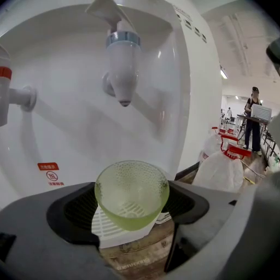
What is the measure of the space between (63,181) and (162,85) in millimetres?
203

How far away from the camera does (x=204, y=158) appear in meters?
0.745

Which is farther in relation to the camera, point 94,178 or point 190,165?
point 190,165

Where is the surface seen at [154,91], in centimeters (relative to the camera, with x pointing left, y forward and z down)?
(-2.0, 9.8, -6.3)

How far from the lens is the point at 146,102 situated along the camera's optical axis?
0.330 ft

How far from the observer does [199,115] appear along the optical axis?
0.576 m

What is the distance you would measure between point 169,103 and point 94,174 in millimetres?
150

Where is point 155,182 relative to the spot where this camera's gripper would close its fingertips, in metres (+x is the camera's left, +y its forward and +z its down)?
(-0.023, -0.012, 0.000)

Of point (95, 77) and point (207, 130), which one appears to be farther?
point (207, 130)

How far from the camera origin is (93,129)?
0.284 feet

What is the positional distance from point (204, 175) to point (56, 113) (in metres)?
0.549

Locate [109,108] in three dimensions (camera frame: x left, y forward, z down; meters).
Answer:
(0.035, 0.087, -0.036)

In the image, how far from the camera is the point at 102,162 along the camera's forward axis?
0.103 metres

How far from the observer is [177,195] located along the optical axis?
74 millimetres

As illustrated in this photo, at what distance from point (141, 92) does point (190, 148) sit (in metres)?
0.726

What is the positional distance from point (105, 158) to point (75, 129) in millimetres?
53

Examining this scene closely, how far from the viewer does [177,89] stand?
11.1 cm

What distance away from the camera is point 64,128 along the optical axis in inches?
2.83

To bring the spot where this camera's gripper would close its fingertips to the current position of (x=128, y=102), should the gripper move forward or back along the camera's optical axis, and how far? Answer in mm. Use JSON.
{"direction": "back", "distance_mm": 54}

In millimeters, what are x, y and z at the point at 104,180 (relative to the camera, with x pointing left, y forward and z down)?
(44, 90, 51)

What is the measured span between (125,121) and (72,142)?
71mm

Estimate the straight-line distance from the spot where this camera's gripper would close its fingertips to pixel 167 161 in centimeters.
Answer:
7.0

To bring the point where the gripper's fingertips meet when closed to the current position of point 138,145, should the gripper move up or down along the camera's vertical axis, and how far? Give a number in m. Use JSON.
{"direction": "up", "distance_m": 0.046}

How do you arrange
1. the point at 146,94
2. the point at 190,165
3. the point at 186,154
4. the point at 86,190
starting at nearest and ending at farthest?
1. the point at 86,190
2. the point at 146,94
3. the point at 186,154
4. the point at 190,165

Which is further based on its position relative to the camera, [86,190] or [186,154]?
[186,154]

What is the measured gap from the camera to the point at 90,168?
9.8 centimetres

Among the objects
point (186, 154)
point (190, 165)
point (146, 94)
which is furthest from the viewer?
point (190, 165)
